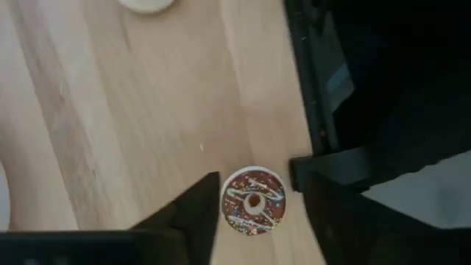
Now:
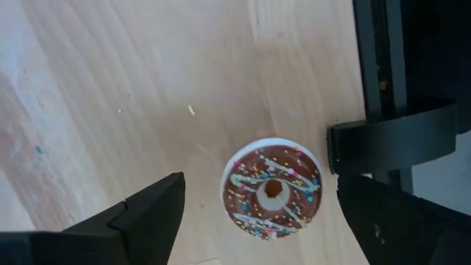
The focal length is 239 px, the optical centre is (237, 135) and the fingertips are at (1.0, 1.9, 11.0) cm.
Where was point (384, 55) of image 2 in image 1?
[321, 116]
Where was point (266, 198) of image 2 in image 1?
[249, 206]
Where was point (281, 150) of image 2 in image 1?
[259, 173]
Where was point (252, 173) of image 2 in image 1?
[241, 187]
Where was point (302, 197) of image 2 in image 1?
[273, 204]
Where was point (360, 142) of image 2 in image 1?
[309, 169]
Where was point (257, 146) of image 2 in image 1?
[243, 171]
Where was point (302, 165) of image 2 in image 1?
[272, 182]
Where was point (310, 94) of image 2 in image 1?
[276, 138]
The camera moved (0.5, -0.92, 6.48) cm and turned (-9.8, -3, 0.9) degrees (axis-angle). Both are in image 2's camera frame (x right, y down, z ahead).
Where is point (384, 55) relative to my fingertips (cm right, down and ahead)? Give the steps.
Match in image 1: (321, 116)
Lens distortion: small
With the camera's turn undone = (321, 116) rotated by (9.8, 3, -0.9) degrees = (337, 72)
Shift in x = 337 - 384 = -47 px
Pixels from centre = 337 - 237 = 100 px
Depth = (focal length * move right - pixels from centre * move ahead) / shift = (239 * 0.5 - 100 * 6.48) / (-47) = (119.5 - 648) / (-47) = -528.5 / (-47) = 11.2 cm
Right of the camera = (x - centre x) * depth / focal length = (384 - 237) * 11.2 / 239 = 6.9 cm
Down from the camera = (y - centre y) * depth / focal length = (55 - 135) * 11.2 / 239 = -3.7 cm
Offset = (right, down, depth) - fingertips = (6.9, -3.7, 11.2) - (1.0, 1.9, 11.0) = (5.9, -5.6, 0.2) cm
If I closed now, would that point be between the fingertips? no
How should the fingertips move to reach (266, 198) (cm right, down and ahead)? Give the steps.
Match in image 1: (249, 206)
Lens distortion: small
With the camera's turn undone = (249, 206) rotated by (9.8, 3, -0.9) degrees = (262, 163)
Shift in y = 163 - 198 = -35 px
Pixels from centre = 163 - 135 = 28 px
Depth = (focal length * move down - pixels from centre * move ahead) / shift = (239 * (-0.92) - 28 * 6.48) / (-35) = (-219.88 - 181.44) / (-35) = -401.32 / (-35) = 11.5 cm
Right of the camera = (x - centre x) * depth / focal length = (266 - 237) * 11.5 / 239 = 1.4 cm
Down from the camera = (y - centre y) * depth / focal length = (198 - 135) * 11.5 / 239 = 3.0 cm
Offset = (right, down, depth) - fingertips = (1.4, 3.0, 11.5) - (1.0, 1.9, 11.0) = (0.4, 1.1, 0.5) cm
If I closed now, would that point be between the fingertips? maybe
